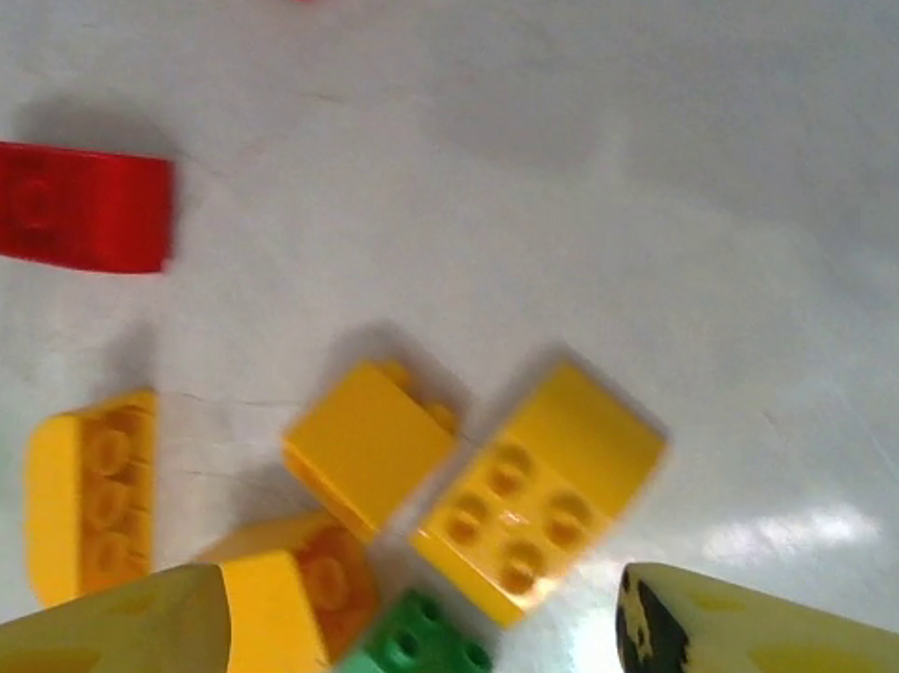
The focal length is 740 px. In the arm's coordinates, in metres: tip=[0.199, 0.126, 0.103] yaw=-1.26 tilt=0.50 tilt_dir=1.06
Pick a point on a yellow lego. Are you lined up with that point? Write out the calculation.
Yellow lego: at (556, 476)
Spot straight below the gripper: (537, 450)
Gap right in the image ≈ 0.004 m
Gap up in the image ≈ -0.006 m
Image right, in the arm's axes = (cos(yaw), sin(yaw)) = (cos(-1.26), sin(-1.26)) = (0.306, -0.952)
Image up, in the arm's axes = (-sin(yaw), cos(yaw)) = (0.952, 0.306)
Move = gap right × image right + gap up × image up = 0.004 × (0.306, -0.952) + (-0.006) × (0.952, 0.306) = (-0.004, -0.006) m
Goal = tip + move = (0.199, 0.126) + (-0.004, -0.006) = (0.195, 0.120) m
Length of the move = √((-0.004)² + (-0.006)²) = 0.007 m
Lined up (within 0.02 m)? 0.007 < 0.02, so yes
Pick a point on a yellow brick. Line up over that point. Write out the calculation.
Yellow brick: at (366, 444)
Spot straight below the gripper: (537, 450)
Gap right in the image ≈ -0.039 m
Gap up in the image ≈ -0.001 m
Image right, in the arm's axes = (cos(yaw), sin(yaw)) = (cos(-1.26), sin(-1.26)) = (0.306, -0.952)
Image up, in the arm's axes = (-sin(yaw), cos(yaw)) = (0.952, 0.306)
Move = gap right × image right + gap up × image up = -0.039 × (0.306, -0.952) + (-0.001) × (0.952, 0.306) = (-0.013, 0.037) m
Goal = tip + move = (0.199, 0.126) + (-0.013, 0.037) = (0.186, 0.163) m
Length of the move = √((-0.013)² + 0.037²) = 0.039 m
Lined up before moving (within 0.02 m)? 0.039 ≥ 0.02, so no
